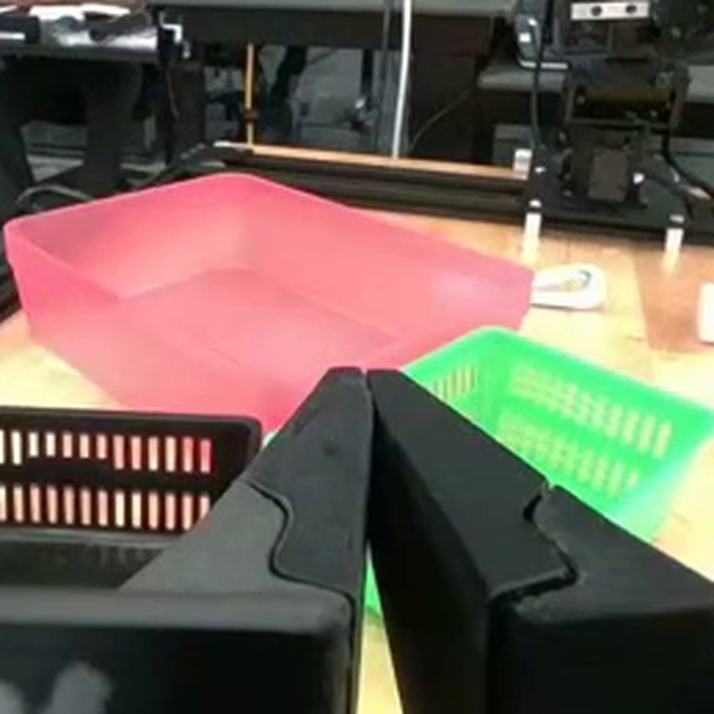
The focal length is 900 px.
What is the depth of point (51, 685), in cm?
3.6
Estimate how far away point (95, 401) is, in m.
0.467
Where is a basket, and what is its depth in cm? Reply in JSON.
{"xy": [610, 436], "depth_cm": 38.3}
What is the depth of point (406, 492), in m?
0.082
